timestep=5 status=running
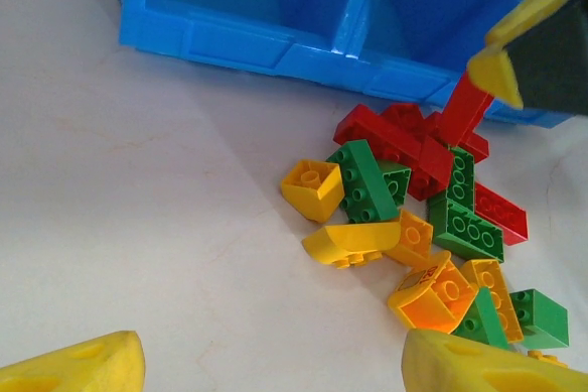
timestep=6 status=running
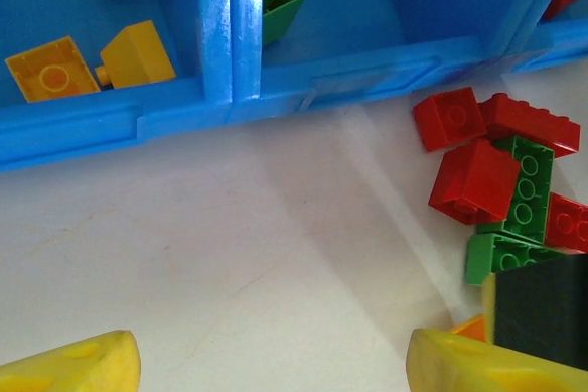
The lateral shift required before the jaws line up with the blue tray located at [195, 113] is 3.3 centimeters to the left.
